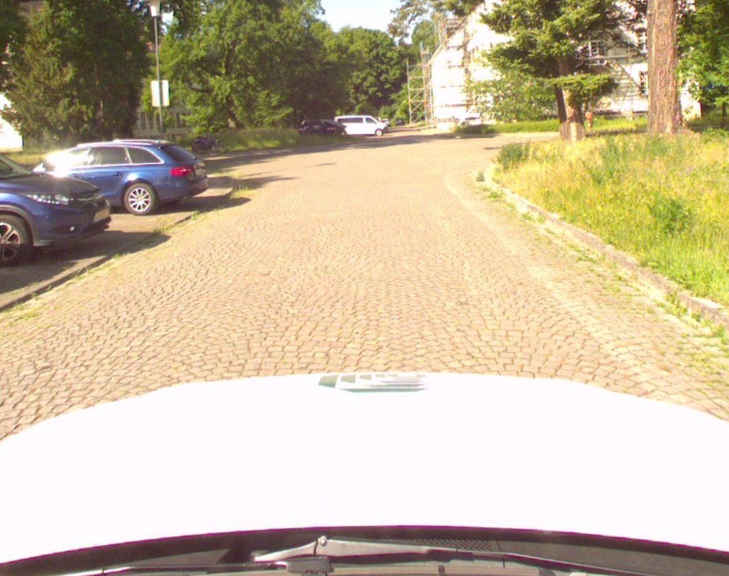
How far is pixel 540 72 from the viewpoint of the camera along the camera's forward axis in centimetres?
2071

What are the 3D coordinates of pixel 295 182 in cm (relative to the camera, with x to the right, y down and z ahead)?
(-190, -286, 1831)

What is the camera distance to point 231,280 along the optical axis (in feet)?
24.0

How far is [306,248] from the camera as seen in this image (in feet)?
28.2

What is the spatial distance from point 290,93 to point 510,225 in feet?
221

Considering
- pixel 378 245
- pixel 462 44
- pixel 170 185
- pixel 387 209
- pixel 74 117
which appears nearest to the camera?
pixel 378 245

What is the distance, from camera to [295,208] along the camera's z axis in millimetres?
12726

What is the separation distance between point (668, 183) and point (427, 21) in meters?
14.6

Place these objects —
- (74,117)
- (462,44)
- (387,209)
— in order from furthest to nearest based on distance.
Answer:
(462,44) → (74,117) → (387,209)

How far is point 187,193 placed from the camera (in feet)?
43.0

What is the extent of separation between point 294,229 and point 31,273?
137 inches

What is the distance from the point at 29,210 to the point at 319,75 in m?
69.3

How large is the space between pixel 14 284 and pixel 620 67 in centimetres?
5331

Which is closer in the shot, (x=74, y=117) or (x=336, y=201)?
(x=336, y=201)

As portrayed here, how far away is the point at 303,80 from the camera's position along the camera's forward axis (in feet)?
248

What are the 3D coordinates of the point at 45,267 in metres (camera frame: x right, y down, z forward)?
(-4.14, -0.29, 8.83)

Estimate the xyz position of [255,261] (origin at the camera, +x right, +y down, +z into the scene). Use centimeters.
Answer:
(-127, -33, 796)

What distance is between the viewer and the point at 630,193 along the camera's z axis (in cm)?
940

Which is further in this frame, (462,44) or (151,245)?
(462,44)

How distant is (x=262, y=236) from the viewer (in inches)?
376

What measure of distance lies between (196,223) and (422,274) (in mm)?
6498

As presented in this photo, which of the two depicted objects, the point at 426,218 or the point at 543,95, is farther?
the point at 543,95

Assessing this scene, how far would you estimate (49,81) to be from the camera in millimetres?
44814
